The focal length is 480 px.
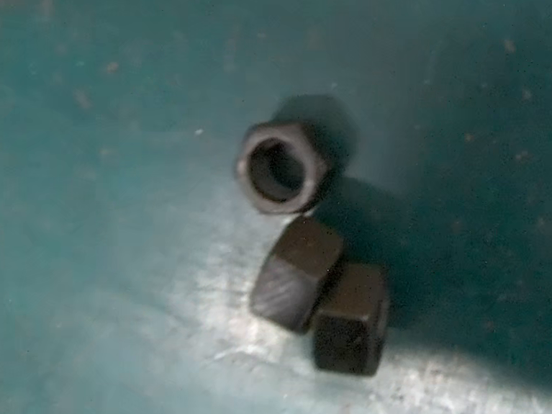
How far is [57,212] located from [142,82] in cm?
3.8

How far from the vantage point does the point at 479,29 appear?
91 millimetres

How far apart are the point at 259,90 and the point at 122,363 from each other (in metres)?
0.075

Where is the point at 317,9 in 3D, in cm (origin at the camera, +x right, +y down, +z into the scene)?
(0.9, -3.9, 10.4)

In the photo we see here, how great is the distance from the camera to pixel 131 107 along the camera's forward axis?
0.413 feet

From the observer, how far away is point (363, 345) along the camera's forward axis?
0.308ft

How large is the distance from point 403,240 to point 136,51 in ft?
0.236

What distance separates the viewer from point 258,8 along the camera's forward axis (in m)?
0.109

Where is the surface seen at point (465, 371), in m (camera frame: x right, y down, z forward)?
(0.044, 0.036, 0.107)

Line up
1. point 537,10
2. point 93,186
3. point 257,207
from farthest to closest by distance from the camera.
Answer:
point 93,186 → point 257,207 → point 537,10

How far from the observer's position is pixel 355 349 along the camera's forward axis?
0.095 m

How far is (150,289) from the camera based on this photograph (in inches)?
5.29

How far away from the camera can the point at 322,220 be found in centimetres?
11.3

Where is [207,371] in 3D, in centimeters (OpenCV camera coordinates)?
(-1.5, 3.8, 13.3)

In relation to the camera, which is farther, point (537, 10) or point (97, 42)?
point (97, 42)

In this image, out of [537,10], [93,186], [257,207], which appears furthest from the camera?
[93,186]

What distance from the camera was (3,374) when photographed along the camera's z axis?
0.512 feet

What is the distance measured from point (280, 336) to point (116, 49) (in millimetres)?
72

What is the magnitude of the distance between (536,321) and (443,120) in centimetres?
4.7

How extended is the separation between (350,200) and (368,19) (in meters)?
0.037

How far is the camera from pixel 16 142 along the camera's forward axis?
0.458ft

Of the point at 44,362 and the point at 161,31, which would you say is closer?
the point at 161,31
